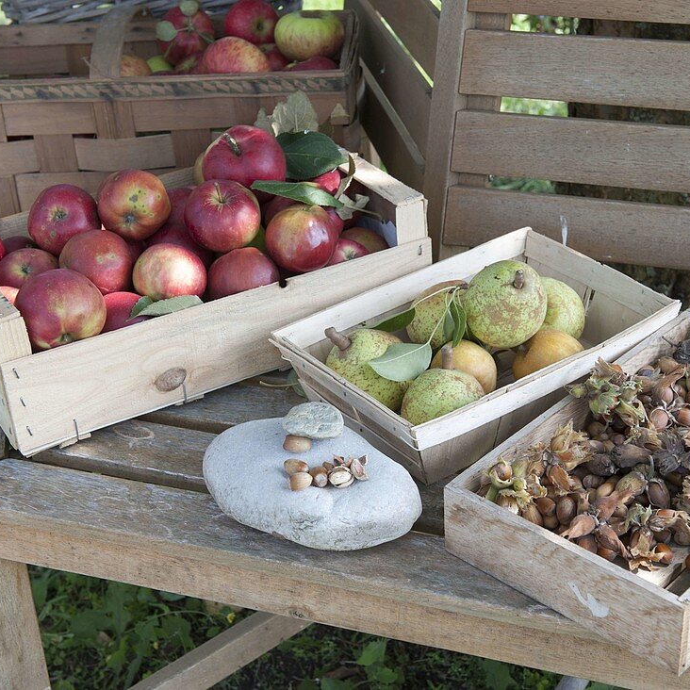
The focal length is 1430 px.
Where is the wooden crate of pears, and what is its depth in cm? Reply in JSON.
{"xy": [484, 340], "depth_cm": 120.0}
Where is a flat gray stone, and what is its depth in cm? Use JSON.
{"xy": [308, 507], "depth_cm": 105.6}
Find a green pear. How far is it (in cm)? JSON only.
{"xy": [505, 304], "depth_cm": 117.4}
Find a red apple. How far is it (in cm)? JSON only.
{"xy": [59, 308], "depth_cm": 115.2}
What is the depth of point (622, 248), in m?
1.475
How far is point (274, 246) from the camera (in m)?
1.259
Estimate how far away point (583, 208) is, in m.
1.475
